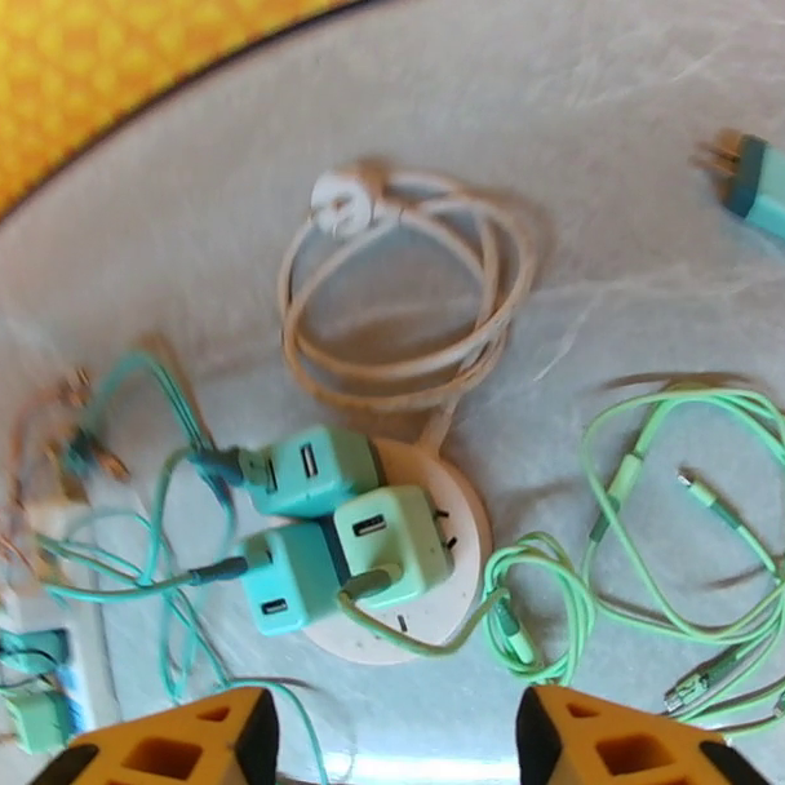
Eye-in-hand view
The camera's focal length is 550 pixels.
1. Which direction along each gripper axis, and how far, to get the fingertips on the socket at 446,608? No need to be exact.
Right 2 cm, then down 8 cm, then forward 10 cm
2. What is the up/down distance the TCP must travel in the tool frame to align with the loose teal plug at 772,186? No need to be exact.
Up 10 cm
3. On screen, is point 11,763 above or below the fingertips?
Below
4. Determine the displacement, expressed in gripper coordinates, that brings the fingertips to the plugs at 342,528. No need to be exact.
Left 2 cm, then down 4 cm, then forward 9 cm
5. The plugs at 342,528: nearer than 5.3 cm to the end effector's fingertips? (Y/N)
N
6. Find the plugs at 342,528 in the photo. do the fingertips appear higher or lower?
Lower
